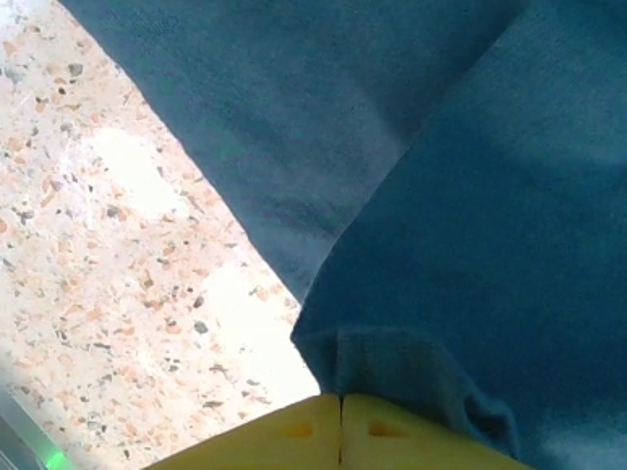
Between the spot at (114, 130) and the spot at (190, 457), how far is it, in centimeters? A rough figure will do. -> Looks like 11 cm.
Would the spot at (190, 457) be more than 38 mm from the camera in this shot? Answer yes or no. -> yes
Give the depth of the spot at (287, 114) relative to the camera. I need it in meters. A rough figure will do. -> Approximately 0.15 m.
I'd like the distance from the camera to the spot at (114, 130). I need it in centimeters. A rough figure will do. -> Somewhere near 16 cm.
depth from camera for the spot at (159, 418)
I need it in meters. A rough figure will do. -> The camera is 0.18 m from the spot at (159, 418).
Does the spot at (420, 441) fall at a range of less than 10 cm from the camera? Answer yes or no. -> yes
